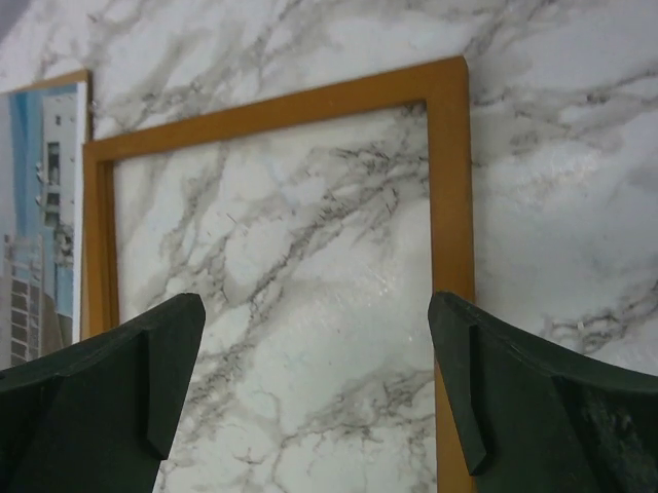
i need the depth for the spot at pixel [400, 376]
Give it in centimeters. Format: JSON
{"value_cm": 25.1}
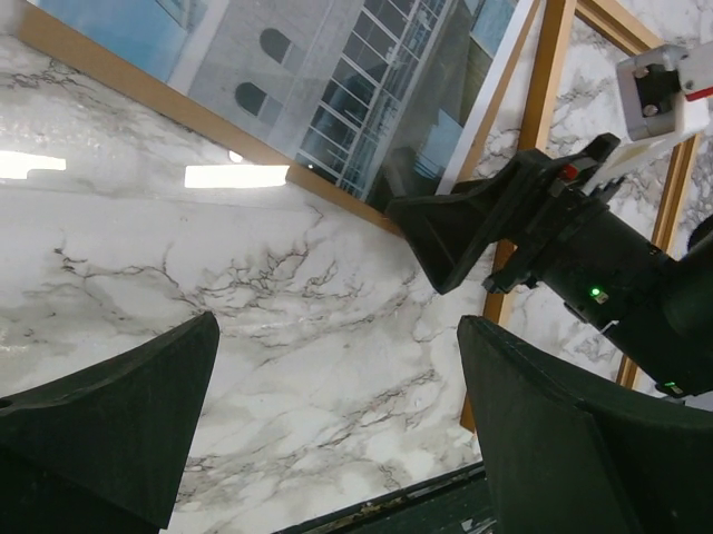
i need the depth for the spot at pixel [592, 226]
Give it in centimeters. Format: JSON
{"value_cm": 24.4}
